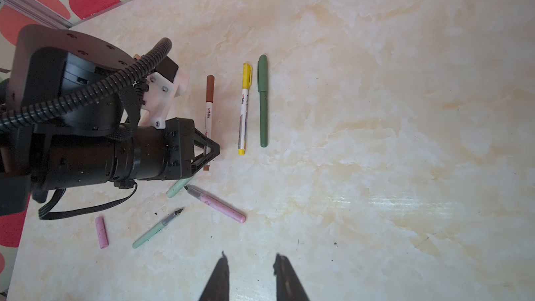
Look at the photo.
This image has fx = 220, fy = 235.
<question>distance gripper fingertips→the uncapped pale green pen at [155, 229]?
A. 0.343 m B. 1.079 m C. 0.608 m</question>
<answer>A. 0.343 m</answer>
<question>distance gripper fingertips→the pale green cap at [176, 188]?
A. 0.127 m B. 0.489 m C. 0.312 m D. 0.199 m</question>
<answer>C. 0.312 m</answer>
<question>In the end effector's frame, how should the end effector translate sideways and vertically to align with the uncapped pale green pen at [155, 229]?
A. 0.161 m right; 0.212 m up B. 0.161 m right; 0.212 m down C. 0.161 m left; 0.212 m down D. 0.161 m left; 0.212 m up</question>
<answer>C. 0.161 m left; 0.212 m down</answer>
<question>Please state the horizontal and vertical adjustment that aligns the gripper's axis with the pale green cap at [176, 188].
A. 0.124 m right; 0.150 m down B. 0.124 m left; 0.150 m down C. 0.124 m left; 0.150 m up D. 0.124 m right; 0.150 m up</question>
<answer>B. 0.124 m left; 0.150 m down</answer>
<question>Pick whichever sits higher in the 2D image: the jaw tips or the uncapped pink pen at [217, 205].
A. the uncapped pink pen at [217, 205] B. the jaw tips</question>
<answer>A. the uncapped pink pen at [217, 205]</answer>
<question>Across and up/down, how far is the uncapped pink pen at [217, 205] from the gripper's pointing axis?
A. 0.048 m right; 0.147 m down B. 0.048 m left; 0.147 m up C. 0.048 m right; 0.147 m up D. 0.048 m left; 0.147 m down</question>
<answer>D. 0.048 m left; 0.147 m down</answer>
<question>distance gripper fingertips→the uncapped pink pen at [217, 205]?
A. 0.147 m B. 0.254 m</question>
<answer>B. 0.254 m</answer>
